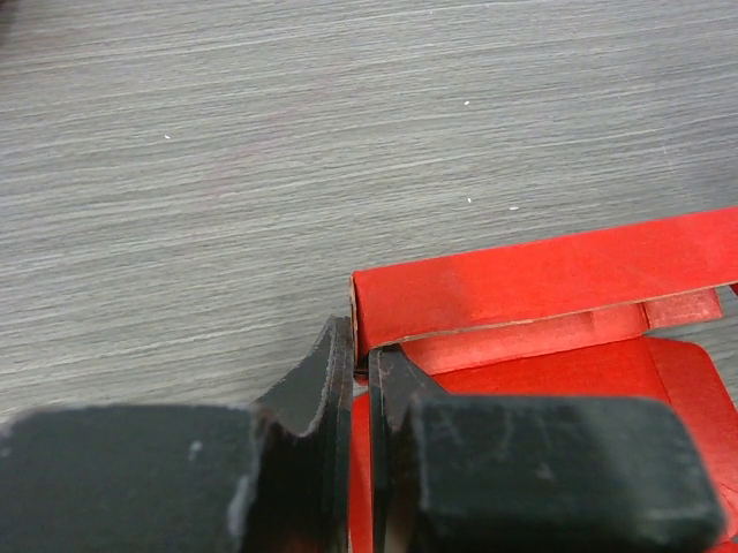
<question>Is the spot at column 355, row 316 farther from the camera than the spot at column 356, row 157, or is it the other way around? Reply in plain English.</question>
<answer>The spot at column 356, row 157, by depth.</answer>
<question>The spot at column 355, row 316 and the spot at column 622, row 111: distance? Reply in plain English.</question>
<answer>20.7 centimeters or so.</answer>
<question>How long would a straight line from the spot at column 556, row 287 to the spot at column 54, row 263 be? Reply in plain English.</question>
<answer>It's about 20.8 centimeters.</answer>
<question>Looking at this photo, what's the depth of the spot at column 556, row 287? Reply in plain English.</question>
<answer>Around 11.6 centimeters.</answer>
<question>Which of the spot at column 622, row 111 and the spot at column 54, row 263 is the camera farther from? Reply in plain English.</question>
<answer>It would be the spot at column 622, row 111.</answer>
